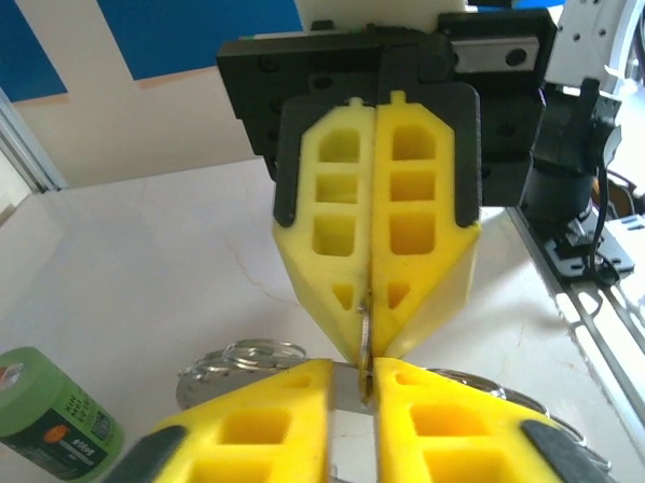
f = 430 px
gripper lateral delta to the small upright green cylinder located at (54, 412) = 7.7 inches to the left
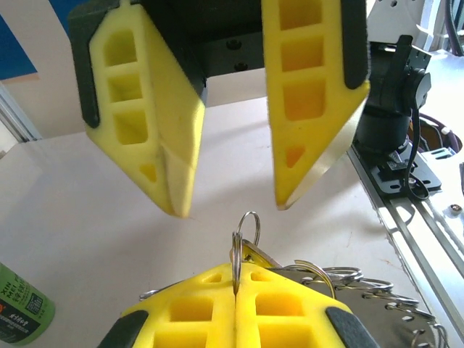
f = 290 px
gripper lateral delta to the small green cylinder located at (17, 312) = 8.2 inches to the left
